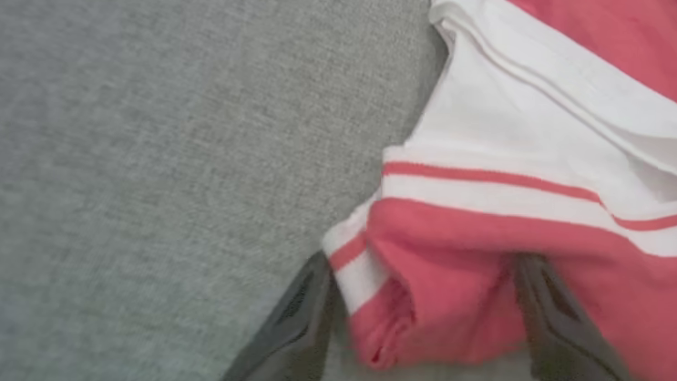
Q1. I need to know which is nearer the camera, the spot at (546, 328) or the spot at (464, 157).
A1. spot at (546, 328)

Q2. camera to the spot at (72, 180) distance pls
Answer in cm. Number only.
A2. 9.7

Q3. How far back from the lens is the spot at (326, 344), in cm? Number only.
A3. 8.8

